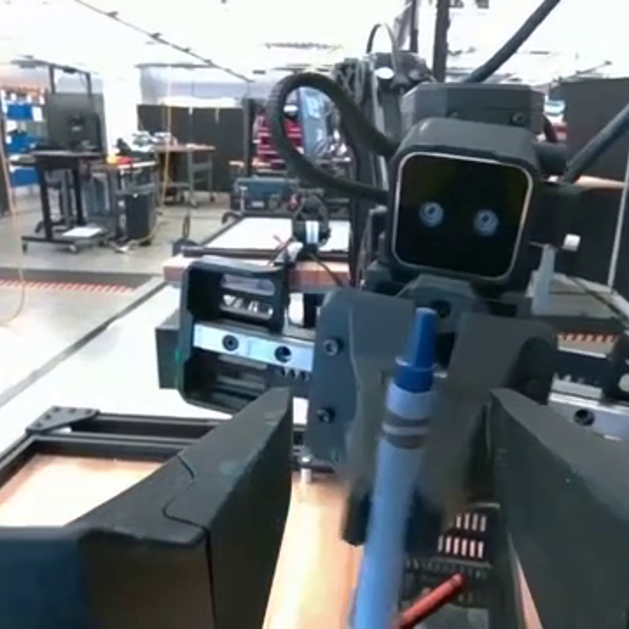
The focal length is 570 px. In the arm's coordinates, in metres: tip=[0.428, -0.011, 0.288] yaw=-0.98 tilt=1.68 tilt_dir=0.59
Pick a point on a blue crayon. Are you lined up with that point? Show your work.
Blue crayon: pixel (397, 446)
Where the gripper would land, going straight down: (393, 510)
Gap right in the picture ≈ 0.001 m
Gap up in the picture ≈ 0.011 m
Picture right, in the arm's axes = (cos(yaw), sin(yaw)) = (cos(-0.98), sin(-0.98)) = (0.557, -0.830)
Picture up, in the arm's axes = (-sin(yaw), cos(yaw)) = (0.830, 0.557)
Move = gap right · picture right + gap up · picture up = 0.001 · (0.557, -0.830) + 0.011 · (0.830, 0.557) = (0.010, 0.005) m
Target = tip + move = (0.428, -0.011) + (0.010, 0.005) = (0.438, -0.006) m
Length of the move = √(0.010² + 0.005²) = 0.011 m
Lined up (within 0.02 m)? 0.011 < 0.02, so yes
